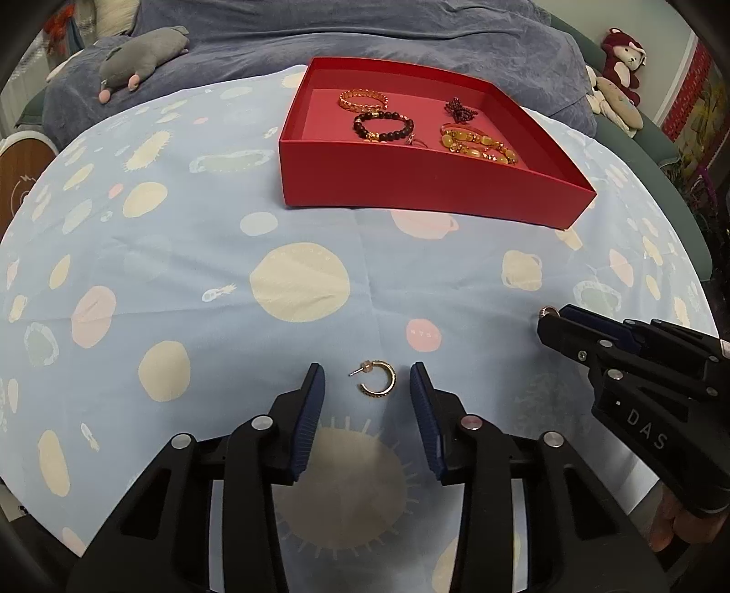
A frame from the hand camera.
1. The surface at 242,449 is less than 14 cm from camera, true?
yes
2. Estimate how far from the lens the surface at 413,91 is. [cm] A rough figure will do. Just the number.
29
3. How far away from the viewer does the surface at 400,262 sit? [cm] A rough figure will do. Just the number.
16
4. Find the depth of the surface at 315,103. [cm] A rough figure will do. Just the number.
26
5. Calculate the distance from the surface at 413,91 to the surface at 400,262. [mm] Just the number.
283
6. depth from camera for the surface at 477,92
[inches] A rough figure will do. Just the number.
11
